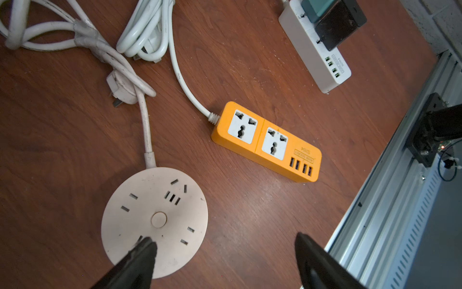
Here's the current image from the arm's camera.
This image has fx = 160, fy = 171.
Q1. How close are the fingertips to the orange power strip at (266, 141), distance-wise (mm)? Just the number.
A1. 139

Q2. Should the end effector go left or right so it's aligned with the white power strip at (314, 47)?
A2. right

Q3. In the wrist cam view, is the white power strip at (314, 47) up or down from where the gripper points, and by how much (mm)? Just the number. Use signs: + is down.
A3. -106

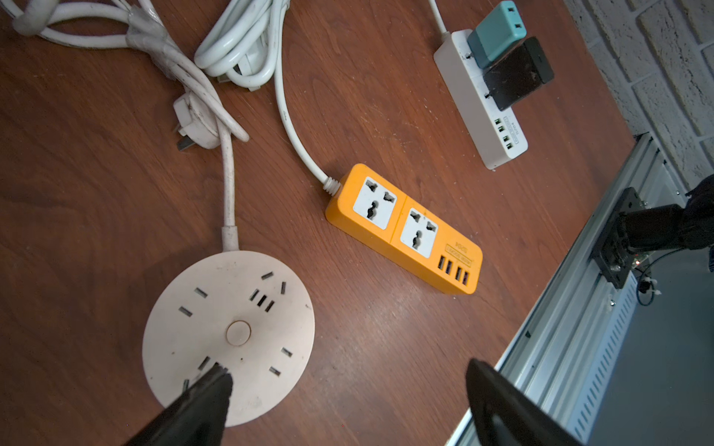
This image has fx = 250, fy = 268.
Q4. How close are the fingertips to the round white socket disc at (228, 335), distance-wise (mm)? Just the number.
A4. 98

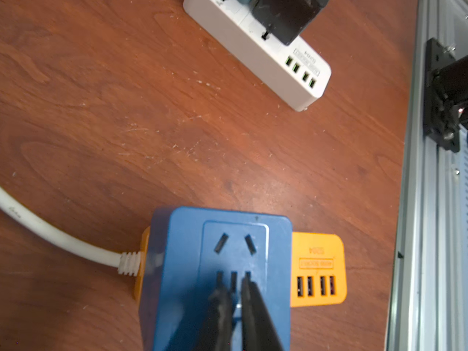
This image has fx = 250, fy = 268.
Q5. How close are the fingertips to the orange power strip at (317, 256), distance-wise (mm)? Just the number.
A5. 116

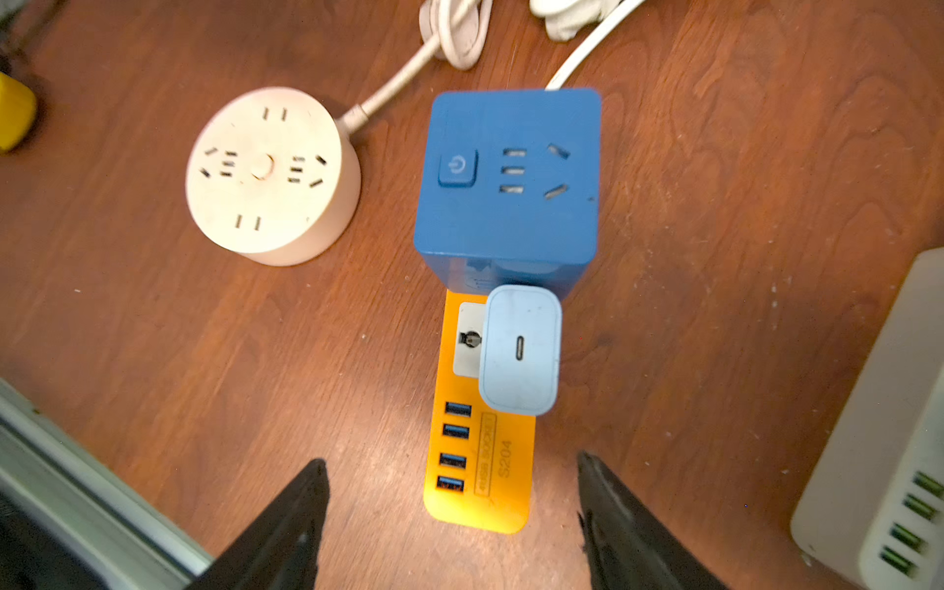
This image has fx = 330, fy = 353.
Q6. How close are the fingertips to the pale blue plug at (520, 349), distance-wise (mm)? Just the number.
A6. 45

